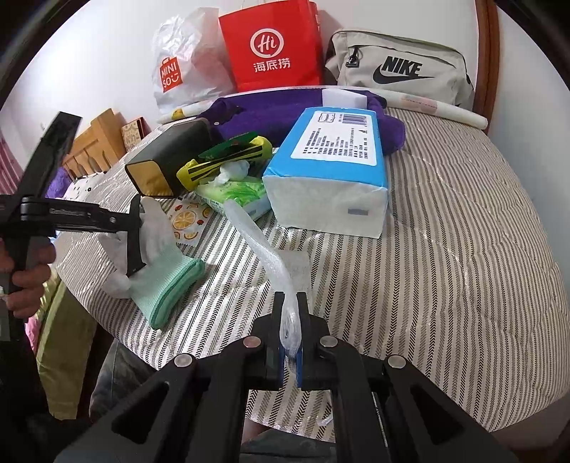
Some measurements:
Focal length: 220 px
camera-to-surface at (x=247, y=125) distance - 27.8 centimeters
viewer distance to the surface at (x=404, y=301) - 14.0 centimeters
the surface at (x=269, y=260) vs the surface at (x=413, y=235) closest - The surface at (x=269, y=260)
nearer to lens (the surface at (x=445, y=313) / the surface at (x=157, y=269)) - The surface at (x=445, y=313)
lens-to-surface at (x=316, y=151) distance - 15.8 centimeters
